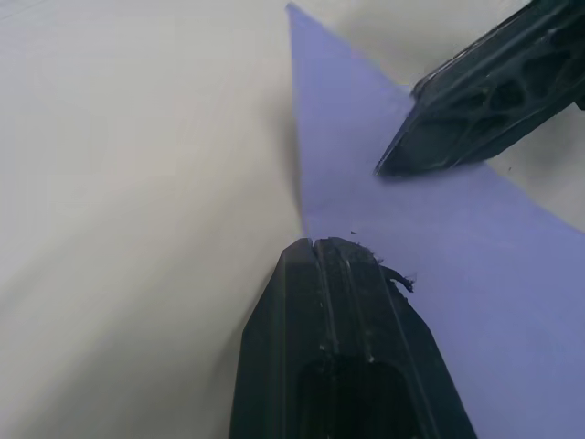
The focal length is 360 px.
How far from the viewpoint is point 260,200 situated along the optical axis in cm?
10.1

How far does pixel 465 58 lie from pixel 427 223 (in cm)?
4.3

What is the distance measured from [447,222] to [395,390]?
6.1 cm

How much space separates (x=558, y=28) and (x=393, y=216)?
0.06 m

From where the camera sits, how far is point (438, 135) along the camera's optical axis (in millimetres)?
93

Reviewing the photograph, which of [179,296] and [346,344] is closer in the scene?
[346,344]

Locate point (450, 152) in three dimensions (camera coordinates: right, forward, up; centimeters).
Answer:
(4.3, 9.8, 1.8)

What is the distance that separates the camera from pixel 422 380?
5.5 cm

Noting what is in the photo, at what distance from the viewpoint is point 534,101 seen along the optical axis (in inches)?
3.63

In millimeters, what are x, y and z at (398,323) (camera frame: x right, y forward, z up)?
(18, 62, -18)

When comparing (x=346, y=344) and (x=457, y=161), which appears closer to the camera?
(x=346, y=344)

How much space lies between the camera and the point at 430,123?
0.09m

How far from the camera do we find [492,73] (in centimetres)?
8.7

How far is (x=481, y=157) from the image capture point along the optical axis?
105 mm

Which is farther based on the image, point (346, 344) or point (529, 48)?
point (529, 48)

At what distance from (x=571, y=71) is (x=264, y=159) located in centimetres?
8.2

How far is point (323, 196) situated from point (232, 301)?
38 millimetres

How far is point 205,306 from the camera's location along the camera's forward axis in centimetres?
8.6

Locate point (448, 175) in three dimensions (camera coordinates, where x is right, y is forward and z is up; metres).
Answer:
(0.046, 0.106, 0.013)

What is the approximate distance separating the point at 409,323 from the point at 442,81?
61 mm

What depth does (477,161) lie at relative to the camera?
106 millimetres
